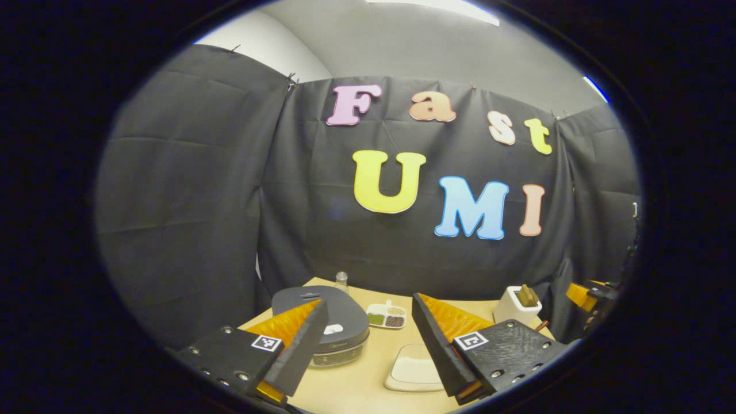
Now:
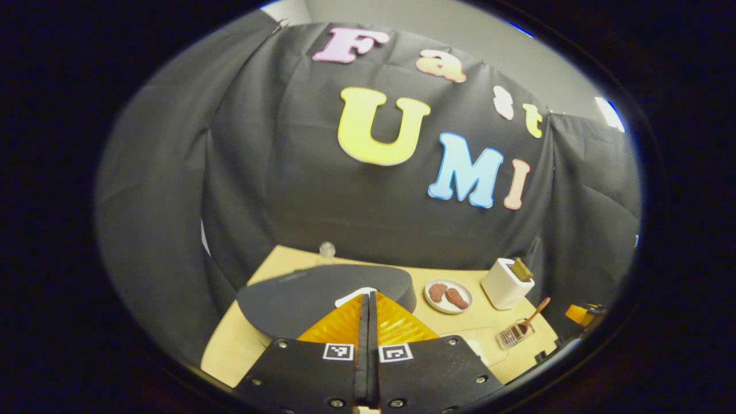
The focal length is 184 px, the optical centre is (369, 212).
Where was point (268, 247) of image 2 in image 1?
[307, 278]
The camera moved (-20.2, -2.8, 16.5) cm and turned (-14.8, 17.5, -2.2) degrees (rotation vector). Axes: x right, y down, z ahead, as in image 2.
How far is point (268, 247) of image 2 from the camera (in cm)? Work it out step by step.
In image 1: (307, 278)
Lens distortion: too large to triangulate
Estimated depth ≈ 61.0 cm
